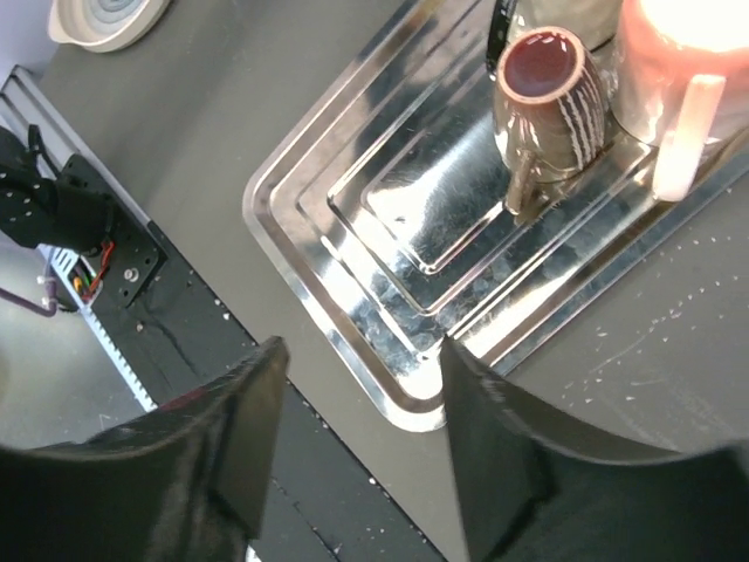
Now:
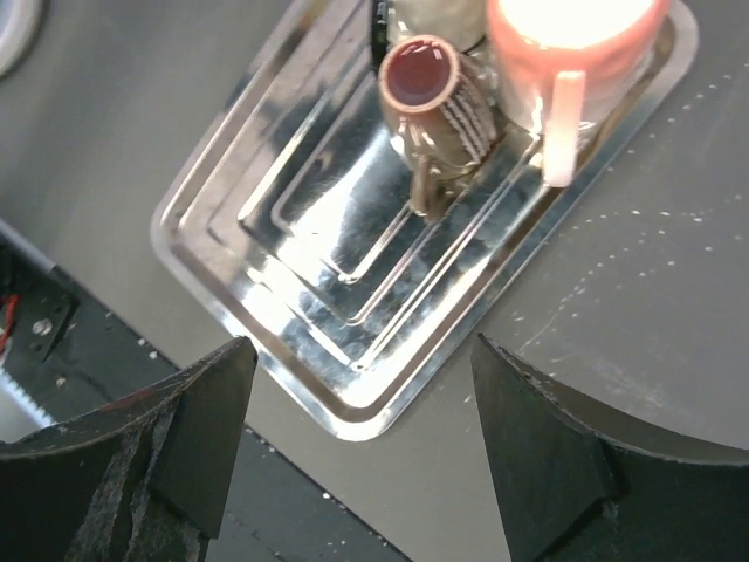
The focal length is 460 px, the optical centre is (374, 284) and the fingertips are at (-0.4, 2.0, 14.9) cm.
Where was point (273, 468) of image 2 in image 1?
[323, 445]
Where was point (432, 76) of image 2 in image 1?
[554, 69]
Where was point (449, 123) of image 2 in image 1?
[564, 119]
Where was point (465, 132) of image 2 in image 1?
[576, 132]
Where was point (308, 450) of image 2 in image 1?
[361, 432]
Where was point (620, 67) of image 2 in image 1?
out of view
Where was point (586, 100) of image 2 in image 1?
[718, 110]
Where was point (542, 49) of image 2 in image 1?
[678, 50]
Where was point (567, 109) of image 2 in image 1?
[697, 117]
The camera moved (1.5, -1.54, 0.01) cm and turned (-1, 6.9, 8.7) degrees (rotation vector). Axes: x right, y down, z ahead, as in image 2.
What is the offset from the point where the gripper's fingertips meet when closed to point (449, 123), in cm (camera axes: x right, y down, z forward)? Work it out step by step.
In image 1: (564, 119)
Lens distortion: small
With the camera's turn undone = (564, 119) rotated by (1, -6.9, -8.7) degrees = (477, 94)
Parallax in y = 94 - 123 = -29 px
Pixels from centre = 94 - 284 = -190 px
Depth = (focal length · move down - pixels from centre · move ahead) / parallax = (460 · (-1.54) - (-190) · 0.01) / (-29) = (-708.4 - (-1.9)) / (-29) = -706.5 / (-29) = 24.4 cm
Right of the camera = (x - centre x) · depth / focal length = (449 - 374) · 24.4 / 460 = 4.0 cm
Down from the camera = (y - centre y) · depth / focal length = (123 - 284) · 24.4 / 460 = -8.5 cm
From the fingertips = (right, down, depth) - fingertips = (4.0, -8.5, 24.4) - (-0.4, 2.0, 14.9) = (4.4, -10.5, 9.5) cm
Would closing now pinch that exact spot? no
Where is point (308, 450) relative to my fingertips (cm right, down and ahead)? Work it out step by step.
In image 1: (361, 432)
Lens distortion: small
With the camera's turn undone = (361, 432) rotated by (1, -6.9, -8.7) degrees = (328, 429)
Parallax in y = 429 - 450 = -21 px
Pixels from centre = 429 - 284 = 145 px
Depth = (focal length · move down - pixels from centre · move ahead) / parallax = (460 · (-1.54) - 145 · 0.01) / (-21) = (-708.4 - 1.45) / (-21) = -709.85 / (-21) = 33.8 cm
Right of the camera = (x - centre x) · depth / focal length = (308 - 374) · 33.8 / 460 = -4.8 cm
Down from the camera = (y - centre y) · depth / focal length = (450 - 284) · 33.8 / 460 = 12.2 cm
From the fingertips = (right, down, depth) - fingertips = (-4.8, 12.2, 33.8) - (-0.4, 2.0, 14.9) = (-4.4, 10.2, 18.9) cm
Would closing now pinch that exact spot? no
